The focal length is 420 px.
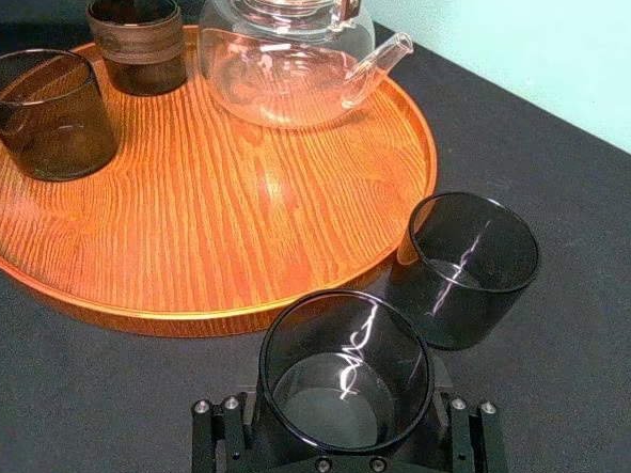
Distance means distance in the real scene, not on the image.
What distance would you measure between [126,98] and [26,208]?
136 millimetres

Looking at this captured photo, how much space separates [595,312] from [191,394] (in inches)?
9.23

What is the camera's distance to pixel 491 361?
0.221 m

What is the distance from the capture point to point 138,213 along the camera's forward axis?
272 mm

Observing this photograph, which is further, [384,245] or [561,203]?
[561,203]

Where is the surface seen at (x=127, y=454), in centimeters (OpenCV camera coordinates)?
(-8.1, 9.4, 18.1)

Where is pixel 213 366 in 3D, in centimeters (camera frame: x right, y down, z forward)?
(-5.1, 6.5, 21.0)

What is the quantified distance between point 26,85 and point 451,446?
33.3 centimetres

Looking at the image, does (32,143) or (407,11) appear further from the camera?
(407,11)

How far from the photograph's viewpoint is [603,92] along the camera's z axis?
0.363 metres

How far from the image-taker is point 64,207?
270 millimetres

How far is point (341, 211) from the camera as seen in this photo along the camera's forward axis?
285 millimetres

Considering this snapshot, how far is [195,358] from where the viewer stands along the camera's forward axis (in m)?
0.212

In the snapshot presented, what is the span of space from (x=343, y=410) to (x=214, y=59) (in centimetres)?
26.5

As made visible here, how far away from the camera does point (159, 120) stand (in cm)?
34.1

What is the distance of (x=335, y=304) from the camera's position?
182mm

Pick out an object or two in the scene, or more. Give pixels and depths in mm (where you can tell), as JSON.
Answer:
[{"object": "dark smoky glass", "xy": [346, 372]}, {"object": "round orange-brown wooden tray", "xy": [251, 227], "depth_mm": 270}]

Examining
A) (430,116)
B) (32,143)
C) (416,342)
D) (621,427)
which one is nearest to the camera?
(416,342)
